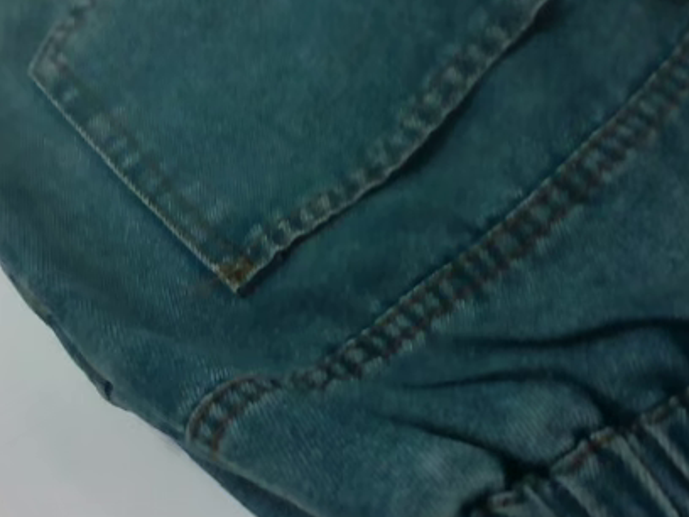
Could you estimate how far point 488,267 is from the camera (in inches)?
9.69

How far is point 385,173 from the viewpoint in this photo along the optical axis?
26.5cm

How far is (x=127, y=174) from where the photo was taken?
11.31 inches

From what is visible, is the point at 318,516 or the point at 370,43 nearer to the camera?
the point at 318,516

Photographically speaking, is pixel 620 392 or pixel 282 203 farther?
pixel 282 203

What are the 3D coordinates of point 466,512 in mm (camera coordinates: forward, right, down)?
(219, 26, 54)

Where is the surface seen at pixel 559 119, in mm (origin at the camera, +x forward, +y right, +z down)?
(257, 54, -35)

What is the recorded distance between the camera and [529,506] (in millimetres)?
215

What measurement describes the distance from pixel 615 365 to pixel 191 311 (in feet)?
0.347

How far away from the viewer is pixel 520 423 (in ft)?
0.738

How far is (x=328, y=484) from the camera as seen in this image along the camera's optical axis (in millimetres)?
225

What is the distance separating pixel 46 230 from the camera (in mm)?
283

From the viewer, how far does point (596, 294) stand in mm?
235

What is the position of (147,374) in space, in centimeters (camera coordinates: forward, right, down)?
(25.2, -4.9, 2.9)

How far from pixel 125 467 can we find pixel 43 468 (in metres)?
0.022

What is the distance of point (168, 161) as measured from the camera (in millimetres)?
284

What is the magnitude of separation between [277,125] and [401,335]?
0.072 meters

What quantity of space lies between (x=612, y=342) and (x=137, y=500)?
0.379ft

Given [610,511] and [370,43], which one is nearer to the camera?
[610,511]

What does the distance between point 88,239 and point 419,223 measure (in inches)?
3.67

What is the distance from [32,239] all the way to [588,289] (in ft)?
0.491
